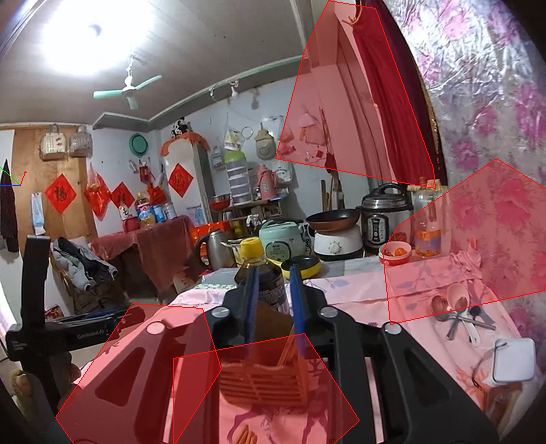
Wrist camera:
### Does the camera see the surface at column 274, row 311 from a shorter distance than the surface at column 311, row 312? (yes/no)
No.

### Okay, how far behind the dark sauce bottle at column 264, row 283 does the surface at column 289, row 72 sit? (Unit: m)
Approx. 1.812m.

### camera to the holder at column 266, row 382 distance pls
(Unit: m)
Approx. 0.232m.

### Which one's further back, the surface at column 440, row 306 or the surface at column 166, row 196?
The surface at column 166, row 196.

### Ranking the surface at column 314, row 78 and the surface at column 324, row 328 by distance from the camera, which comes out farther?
The surface at column 314, row 78.

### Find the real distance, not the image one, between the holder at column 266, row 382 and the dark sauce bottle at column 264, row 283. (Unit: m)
Approx. 0.152m.

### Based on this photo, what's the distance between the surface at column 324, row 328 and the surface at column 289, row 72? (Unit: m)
Approx. 2.723m.

